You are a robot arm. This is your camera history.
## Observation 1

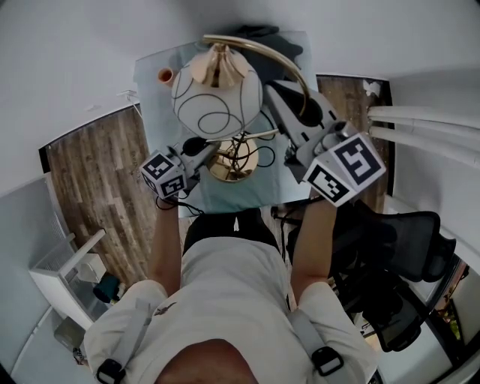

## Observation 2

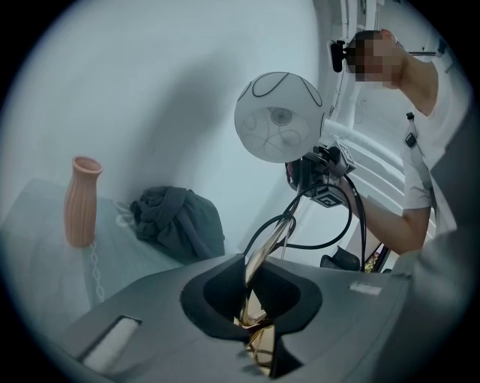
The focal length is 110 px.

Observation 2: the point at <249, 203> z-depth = 98.1 cm
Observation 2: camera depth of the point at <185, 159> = 33.4 cm
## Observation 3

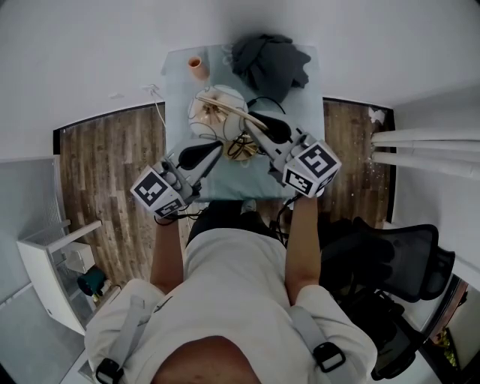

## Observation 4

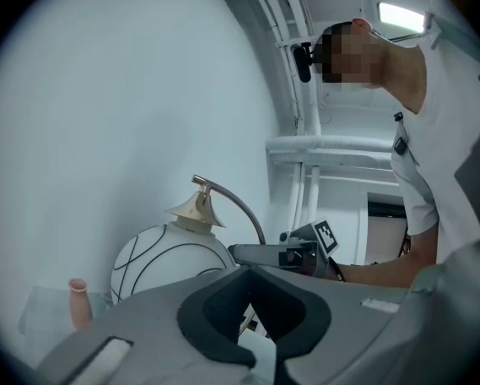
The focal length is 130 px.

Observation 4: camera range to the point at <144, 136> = 35.1 cm
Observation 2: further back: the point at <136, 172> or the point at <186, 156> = The point at <186, 156>
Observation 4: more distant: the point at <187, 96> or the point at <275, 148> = The point at <275, 148>
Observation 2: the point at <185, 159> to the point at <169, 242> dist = 25.1 cm
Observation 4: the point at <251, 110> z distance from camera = 97.4 cm
